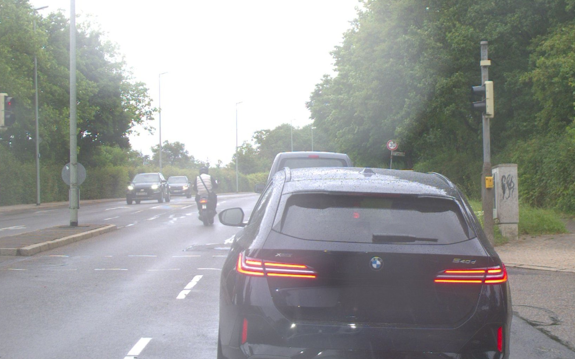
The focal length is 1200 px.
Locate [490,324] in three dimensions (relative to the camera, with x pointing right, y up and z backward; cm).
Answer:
(115, -82, -678)

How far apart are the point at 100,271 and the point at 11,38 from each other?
4284cm

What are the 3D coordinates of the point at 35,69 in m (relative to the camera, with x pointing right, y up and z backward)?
(-12.14, 5.26, -57.90)

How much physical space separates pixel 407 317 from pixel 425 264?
313 millimetres

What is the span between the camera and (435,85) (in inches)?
1551

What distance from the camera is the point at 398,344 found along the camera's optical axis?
6659 mm

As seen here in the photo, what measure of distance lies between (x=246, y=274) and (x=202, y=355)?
20.0 inches

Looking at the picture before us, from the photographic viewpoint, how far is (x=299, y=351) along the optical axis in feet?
22.0

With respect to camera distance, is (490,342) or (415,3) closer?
(490,342)

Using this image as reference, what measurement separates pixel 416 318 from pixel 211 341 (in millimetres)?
1145

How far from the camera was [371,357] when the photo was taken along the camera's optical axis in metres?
6.69

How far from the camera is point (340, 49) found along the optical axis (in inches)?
2997

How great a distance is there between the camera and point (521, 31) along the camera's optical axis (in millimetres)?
39318

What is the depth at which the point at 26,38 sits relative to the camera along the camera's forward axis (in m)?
57.6

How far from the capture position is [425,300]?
667 centimetres

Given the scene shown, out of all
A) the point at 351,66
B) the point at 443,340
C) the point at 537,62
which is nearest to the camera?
the point at 443,340

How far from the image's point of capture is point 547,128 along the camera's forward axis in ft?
125

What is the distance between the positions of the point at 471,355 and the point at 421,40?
34823 mm

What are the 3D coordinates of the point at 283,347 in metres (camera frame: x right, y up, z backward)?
(-0.02, -0.93, -6.72)

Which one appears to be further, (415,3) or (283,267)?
(415,3)

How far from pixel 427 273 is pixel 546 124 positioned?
106 ft

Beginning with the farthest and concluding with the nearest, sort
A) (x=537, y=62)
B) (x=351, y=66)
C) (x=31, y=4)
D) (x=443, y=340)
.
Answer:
(x=351, y=66)
(x=31, y=4)
(x=537, y=62)
(x=443, y=340)

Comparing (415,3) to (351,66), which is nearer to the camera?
(415,3)
